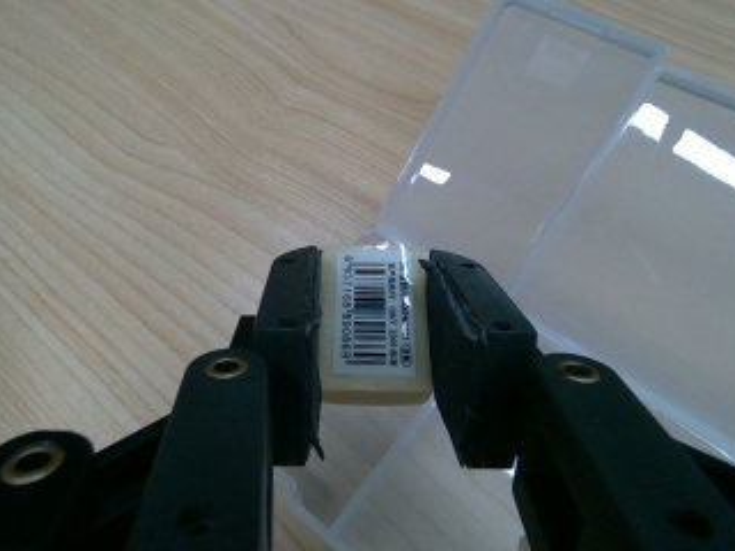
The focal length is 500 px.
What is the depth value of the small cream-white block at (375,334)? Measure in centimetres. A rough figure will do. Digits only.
10
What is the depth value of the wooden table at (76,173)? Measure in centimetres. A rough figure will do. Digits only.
18
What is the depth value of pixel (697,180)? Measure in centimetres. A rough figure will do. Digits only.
12
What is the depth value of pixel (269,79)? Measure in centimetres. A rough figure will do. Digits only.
22
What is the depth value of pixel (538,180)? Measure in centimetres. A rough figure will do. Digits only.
14
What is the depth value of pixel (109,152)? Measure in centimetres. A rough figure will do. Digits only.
19
